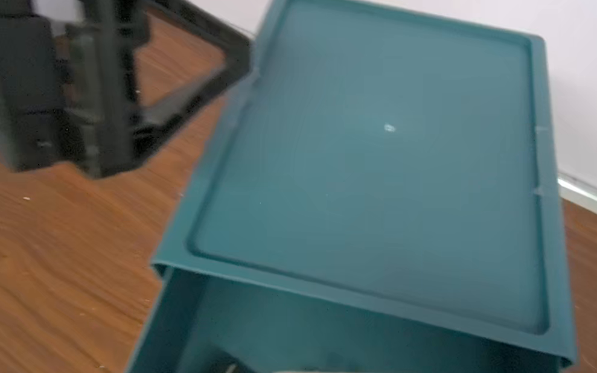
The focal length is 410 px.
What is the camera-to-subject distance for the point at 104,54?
0.452ft

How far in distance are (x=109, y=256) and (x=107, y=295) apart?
0.042 m

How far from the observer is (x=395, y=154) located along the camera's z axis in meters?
0.230

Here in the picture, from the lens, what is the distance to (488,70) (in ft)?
0.905

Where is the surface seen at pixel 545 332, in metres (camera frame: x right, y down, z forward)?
(0.109, 0.060, 0.168)

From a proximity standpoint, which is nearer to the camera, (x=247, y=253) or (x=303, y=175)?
(x=247, y=253)

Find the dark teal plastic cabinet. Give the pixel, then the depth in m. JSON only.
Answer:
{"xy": [368, 165], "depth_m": 0.224}

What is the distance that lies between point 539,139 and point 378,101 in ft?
0.315

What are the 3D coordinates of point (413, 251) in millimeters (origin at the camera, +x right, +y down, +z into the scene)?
(56, 30, 193)

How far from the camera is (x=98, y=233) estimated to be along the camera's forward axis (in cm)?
45.2

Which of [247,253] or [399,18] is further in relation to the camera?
[399,18]

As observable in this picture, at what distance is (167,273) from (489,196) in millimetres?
169

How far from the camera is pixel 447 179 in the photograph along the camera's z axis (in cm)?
22.1

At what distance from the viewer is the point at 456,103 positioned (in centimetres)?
25.6

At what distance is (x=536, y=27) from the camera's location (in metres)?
0.393

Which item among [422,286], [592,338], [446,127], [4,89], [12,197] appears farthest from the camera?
[12,197]

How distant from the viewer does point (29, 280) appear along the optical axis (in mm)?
419

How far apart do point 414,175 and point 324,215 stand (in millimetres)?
57
